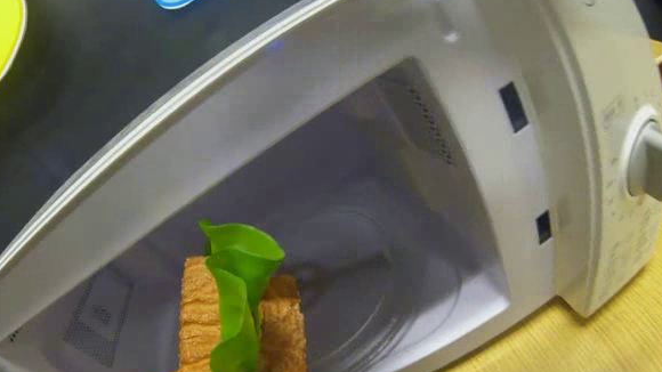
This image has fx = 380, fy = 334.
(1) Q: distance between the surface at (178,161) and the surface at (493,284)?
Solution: Estimated: 20.8 cm.
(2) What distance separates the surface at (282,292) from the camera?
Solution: Somewhere near 12.6 cm.
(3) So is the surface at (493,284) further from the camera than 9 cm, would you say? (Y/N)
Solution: Y
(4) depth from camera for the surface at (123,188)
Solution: Depth: 11.3 cm.
